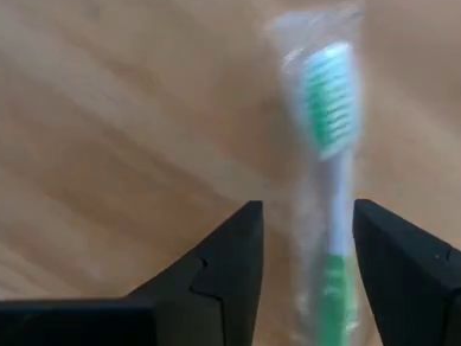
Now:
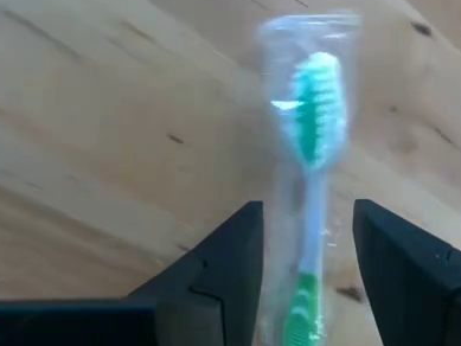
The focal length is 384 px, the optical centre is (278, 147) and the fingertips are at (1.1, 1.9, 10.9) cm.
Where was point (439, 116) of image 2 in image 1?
out of view
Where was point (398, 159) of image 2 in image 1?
out of view
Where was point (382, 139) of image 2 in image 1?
[456, 119]
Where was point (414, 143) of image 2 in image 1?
out of view
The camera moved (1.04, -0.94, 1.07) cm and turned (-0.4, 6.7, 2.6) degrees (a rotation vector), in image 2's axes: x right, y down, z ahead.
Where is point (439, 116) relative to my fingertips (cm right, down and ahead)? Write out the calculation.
In image 1: out of view, so can't triangulate
Depth: about 11.3 cm
Right of the camera = (x - centre x) * depth / focal length = (439 - 278) * 11.3 / 384 = 4.7 cm
Down from the camera = (y - centre y) * depth / focal length = (116 - 147) * 11.3 / 384 = -0.9 cm
Offset = (right, down, depth) - fingertips = (4.7, -0.9, 11.3) - (1.1, 1.9, 10.9) = (3.6, -2.8, 0.4) cm
Between the fingers? no
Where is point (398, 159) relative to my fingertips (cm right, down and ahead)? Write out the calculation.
In image 1: out of view, so can't triangulate
Depth: about 11.2 cm
Right of the camera = (x - centre x) * depth / focal length = (398 - 278) * 11.2 / 384 = 3.5 cm
Down from the camera = (y - centre y) * depth / focal length = (159 - 147) * 11.2 / 384 = 0.3 cm
Offset = (right, down, depth) - fingertips = (3.5, 0.3, 11.2) - (1.1, 1.9, 10.9) = (2.4, -1.6, 0.3) cm
Between the fingers? maybe
